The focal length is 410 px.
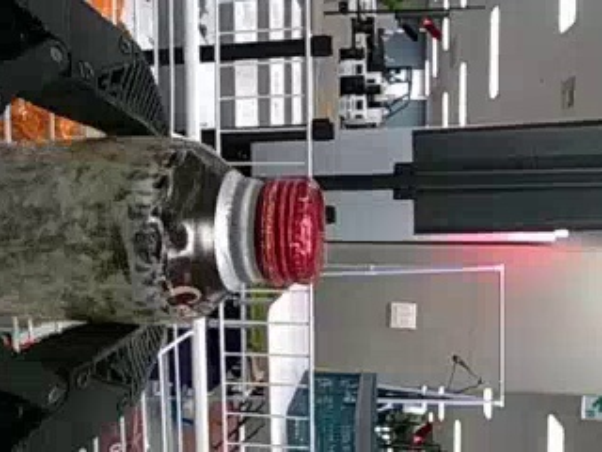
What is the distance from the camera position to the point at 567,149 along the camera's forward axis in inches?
46.81

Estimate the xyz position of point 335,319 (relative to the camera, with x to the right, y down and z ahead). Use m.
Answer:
(0.178, 0.470, 2.054)

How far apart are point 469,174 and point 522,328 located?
1.076 metres

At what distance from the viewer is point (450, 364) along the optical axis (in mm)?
1910

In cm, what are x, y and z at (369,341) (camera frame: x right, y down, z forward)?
(34.3, 57.6, 201.5)

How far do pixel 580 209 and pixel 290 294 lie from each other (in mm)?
905

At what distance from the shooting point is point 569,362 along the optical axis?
1.817m

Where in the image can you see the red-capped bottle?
(290, 232)

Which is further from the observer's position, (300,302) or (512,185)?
(300,302)

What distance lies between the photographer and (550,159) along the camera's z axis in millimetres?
1170

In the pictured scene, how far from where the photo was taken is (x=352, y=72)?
28.235ft

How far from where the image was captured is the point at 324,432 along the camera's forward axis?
121.7cm

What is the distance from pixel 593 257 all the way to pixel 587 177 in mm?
807

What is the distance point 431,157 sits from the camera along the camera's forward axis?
125.6cm

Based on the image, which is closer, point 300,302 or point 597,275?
point 300,302

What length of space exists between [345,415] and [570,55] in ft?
12.002

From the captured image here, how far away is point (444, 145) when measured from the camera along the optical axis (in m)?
1.264
